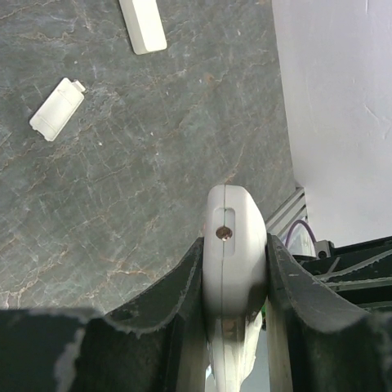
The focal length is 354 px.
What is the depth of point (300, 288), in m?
0.088
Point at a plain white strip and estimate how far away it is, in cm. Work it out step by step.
Position in the image: (144, 24)
Endpoints: (127, 29), (160, 19)
Apparent span = √((160 - 127)² + (29 - 19)²) = 34 px
Actual span ≈ 3.7 cm
Distance = focal length · actual span / apparent span = 354 · 3.7 / 34 = 38.5 cm
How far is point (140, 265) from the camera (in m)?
0.394
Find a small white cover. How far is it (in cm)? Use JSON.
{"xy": [56, 109], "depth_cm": 30.2}
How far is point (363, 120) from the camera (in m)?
0.702
